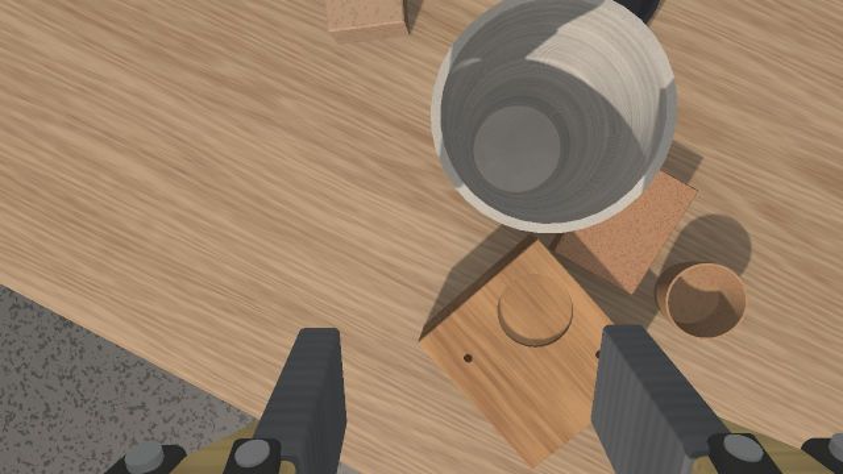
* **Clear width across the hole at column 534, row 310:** 0.036 m
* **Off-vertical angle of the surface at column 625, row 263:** 90°
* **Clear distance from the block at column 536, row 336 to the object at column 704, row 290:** 0.021 m
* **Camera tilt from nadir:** 7°
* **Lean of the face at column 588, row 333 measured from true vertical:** 90°
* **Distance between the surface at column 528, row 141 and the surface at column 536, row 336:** 0.102 m
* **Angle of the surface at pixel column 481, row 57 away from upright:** 6°
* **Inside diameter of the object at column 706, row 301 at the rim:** 0.036 m
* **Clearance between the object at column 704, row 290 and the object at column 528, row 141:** 0.072 m
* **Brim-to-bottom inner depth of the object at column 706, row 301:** 0.020 m
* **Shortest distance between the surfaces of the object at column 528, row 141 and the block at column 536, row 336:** 0.017 m
